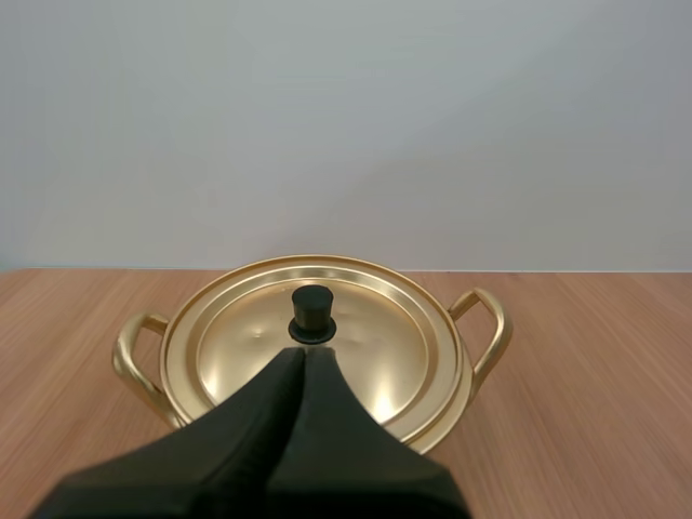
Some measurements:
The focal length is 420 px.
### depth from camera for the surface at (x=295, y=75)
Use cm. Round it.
About 35 centimeters from the camera.

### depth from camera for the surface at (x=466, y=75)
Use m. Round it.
It's about 0.35 meters away.

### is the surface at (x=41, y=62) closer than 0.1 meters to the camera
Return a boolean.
False

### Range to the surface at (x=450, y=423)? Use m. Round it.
0.20 meters or so.

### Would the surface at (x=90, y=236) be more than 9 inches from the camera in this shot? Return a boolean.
True

